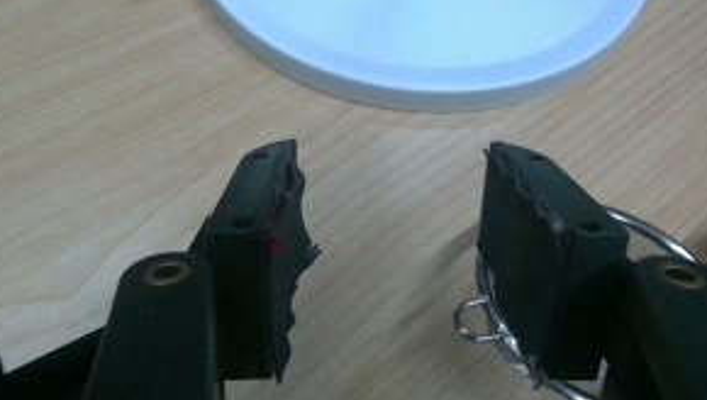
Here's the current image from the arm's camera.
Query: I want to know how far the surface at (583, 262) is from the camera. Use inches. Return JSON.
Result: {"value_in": 2.9}
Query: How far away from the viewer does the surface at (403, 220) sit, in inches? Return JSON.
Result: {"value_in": 7.1}
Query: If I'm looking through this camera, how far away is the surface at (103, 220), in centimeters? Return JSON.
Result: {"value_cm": 17.7}
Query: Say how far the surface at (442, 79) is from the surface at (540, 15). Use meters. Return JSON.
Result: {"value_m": 0.056}
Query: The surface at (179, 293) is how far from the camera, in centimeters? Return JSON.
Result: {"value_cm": 6.8}
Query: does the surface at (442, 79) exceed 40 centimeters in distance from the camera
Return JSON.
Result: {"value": false}
